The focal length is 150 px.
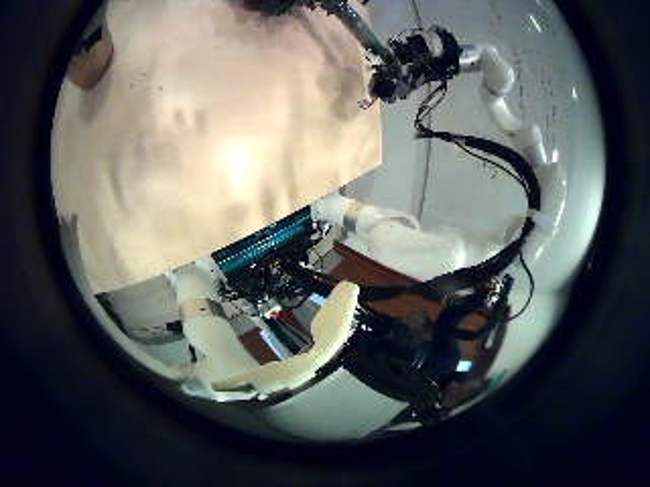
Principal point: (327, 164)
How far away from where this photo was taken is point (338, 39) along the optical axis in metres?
0.43

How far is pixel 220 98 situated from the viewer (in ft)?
0.80

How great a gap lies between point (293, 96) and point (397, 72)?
0.852ft

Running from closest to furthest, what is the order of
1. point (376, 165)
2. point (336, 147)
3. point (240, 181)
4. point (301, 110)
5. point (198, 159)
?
point (198, 159)
point (240, 181)
point (301, 110)
point (336, 147)
point (376, 165)

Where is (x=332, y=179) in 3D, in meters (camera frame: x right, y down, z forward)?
(0.017, 0.050, 0.513)

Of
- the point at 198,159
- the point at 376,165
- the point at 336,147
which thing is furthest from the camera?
the point at 376,165

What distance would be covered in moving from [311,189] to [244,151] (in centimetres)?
22.5

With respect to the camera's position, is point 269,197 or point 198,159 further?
point 269,197

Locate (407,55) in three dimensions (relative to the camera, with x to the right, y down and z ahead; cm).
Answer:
(20.3, -27.6, 31.0)

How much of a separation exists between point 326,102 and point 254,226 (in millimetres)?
390

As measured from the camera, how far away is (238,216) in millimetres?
306

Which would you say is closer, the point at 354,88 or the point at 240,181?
the point at 240,181

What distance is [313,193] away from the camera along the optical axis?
0.46m

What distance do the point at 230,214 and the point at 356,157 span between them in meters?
0.47

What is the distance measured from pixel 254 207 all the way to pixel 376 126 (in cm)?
60.9

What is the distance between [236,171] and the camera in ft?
0.96

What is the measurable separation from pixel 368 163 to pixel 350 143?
18.0 cm

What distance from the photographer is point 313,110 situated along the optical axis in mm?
413

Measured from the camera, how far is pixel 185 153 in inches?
8.46

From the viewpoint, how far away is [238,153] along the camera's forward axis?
0.29 meters

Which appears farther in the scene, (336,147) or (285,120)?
(336,147)

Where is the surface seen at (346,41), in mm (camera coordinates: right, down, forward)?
(69, -445, 461)

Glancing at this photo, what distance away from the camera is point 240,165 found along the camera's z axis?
0.30m
